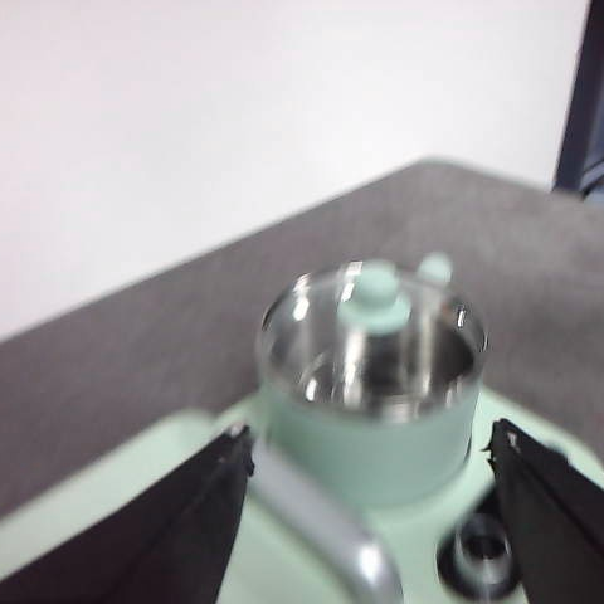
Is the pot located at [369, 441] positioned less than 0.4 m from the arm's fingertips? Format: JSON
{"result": true}
